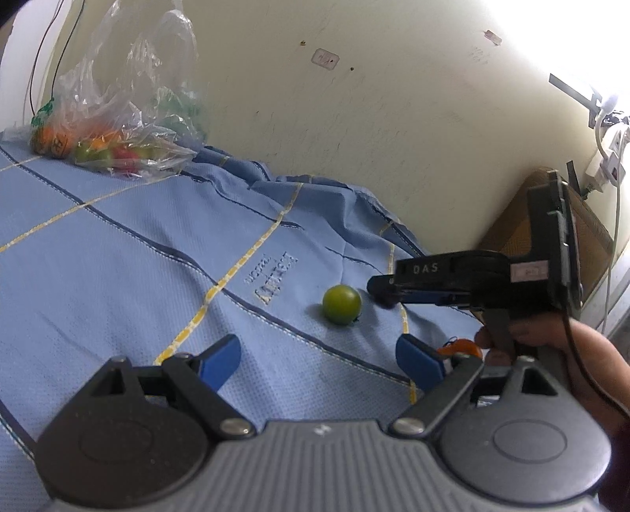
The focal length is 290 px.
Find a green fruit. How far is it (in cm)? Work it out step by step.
Position in the image: (342, 301)
Opposite edges: (322, 299), (360, 309)
Size in pixels = √((360 - 322)² + (309 - 299)²) = 39 px
Physical size ≈ 3.1 cm
Depth = focal length × physical size / size in pixels = 290 × 3.1 / 39 = 23.1 cm
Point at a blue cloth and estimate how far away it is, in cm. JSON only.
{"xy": [112, 278], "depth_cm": 15.6}
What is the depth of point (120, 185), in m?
0.246
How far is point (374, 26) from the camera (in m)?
0.300
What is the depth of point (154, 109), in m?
0.272
